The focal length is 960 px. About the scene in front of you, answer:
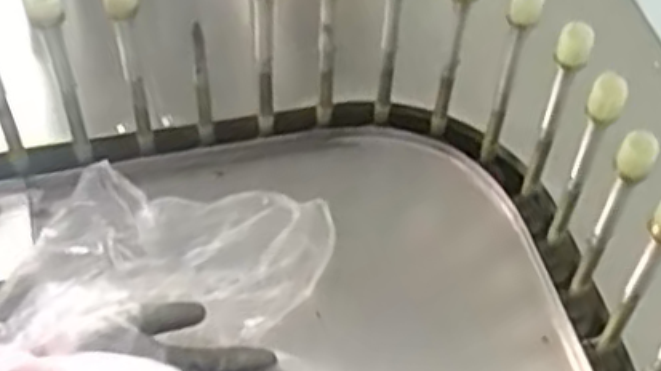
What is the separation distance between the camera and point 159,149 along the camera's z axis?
818mm

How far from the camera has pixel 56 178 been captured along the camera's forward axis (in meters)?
0.791

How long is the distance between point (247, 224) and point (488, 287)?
11.90 inches

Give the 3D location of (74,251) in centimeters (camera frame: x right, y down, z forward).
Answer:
(-17.7, 4.6, 67.5)

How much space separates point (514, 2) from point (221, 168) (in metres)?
0.297

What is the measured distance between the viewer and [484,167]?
32.58 inches

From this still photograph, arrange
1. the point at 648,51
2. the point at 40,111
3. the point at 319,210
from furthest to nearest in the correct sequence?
the point at 40,111 > the point at 648,51 > the point at 319,210

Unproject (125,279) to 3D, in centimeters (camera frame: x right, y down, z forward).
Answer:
(-14.4, 6.6, 68.3)

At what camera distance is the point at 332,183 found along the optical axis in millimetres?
914

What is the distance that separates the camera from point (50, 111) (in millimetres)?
1170

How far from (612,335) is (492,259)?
248mm

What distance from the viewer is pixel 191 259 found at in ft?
2.350

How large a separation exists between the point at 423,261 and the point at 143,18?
413mm

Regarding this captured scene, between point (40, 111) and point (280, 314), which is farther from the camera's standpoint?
point (40, 111)

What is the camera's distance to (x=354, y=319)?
104.6cm

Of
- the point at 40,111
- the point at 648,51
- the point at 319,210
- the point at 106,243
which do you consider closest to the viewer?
the point at 106,243

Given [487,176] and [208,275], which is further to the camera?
[487,176]

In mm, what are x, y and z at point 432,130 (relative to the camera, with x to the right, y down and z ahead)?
(89, -48, 837)

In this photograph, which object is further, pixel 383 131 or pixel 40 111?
pixel 40 111

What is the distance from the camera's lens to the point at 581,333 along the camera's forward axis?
754mm

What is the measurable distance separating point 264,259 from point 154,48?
469 millimetres

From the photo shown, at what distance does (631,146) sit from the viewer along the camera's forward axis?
2.007ft

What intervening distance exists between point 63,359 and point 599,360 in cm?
38.9
